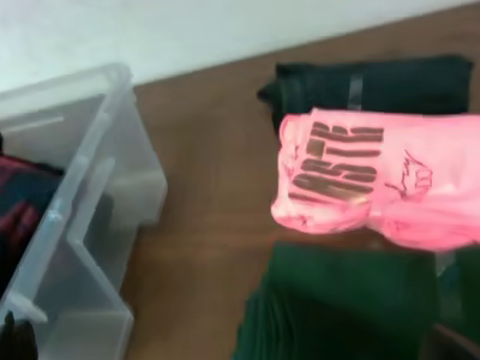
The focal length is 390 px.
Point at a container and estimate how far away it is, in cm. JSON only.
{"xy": [106, 257], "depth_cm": 35.1}
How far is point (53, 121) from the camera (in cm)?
40.5
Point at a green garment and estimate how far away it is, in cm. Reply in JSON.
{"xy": [351, 340], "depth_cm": 23.4}
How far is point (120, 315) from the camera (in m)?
0.325
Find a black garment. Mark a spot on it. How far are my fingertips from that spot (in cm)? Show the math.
Where the fingertips would meet: pixel (226, 355), depth ≈ 9.5 cm
Black garment: pixel (373, 81), depth ≈ 39.5 cm
Forward = object depth - fingertip depth = 39.5 - 9.5 = 30.0 cm
Right of the fingertips ≈ 15.0 cm
Down from the fingertips ≈ -16.8 cm
Straight-line distance = sqrt(forward^2 + right^2 + down^2) = sqrt(30.0^2 + 15.0^2 + (-16.8)^2) = 37.5 cm
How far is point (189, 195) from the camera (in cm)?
41.8
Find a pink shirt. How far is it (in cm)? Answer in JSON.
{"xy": [393, 178], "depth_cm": 30.9}
